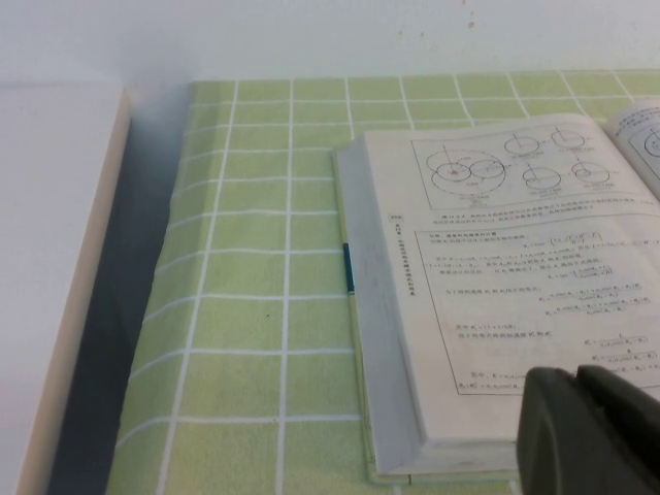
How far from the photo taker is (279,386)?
296 millimetres

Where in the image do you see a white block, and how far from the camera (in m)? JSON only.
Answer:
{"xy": [52, 258], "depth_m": 0.379}

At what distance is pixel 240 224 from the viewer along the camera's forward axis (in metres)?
0.396

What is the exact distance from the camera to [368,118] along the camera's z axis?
1.663 ft

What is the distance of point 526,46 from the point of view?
56.9cm

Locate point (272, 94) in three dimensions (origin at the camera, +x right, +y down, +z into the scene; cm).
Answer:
(-4.6, -14.1, 54.0)

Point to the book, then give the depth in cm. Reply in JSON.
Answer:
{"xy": [495, 289], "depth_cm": 31.8}

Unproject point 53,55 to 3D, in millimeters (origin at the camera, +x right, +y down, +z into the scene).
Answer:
(-232, -172, 534)

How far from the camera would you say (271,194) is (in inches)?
16.59

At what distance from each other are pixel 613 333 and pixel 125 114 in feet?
1.417

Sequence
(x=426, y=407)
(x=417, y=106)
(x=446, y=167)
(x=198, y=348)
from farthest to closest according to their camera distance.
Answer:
(x=417, y=106), (x=446, y=167), (x=198, y=348), (x=426, y=407)

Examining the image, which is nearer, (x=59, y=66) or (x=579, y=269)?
(x=579, y=269)

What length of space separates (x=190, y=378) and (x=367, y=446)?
0.298 feet

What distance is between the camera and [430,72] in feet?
1.879

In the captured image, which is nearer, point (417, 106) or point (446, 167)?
point (446, 167)

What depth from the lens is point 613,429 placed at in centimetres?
8.8

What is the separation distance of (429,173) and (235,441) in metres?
0.219

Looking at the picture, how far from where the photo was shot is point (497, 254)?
0.340 metres

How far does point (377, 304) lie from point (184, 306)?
4.13 inches
